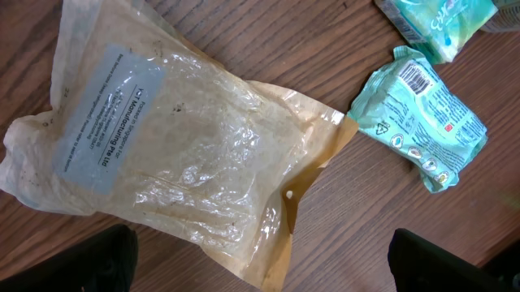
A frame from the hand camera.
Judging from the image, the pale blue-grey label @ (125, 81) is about 8 cm long.
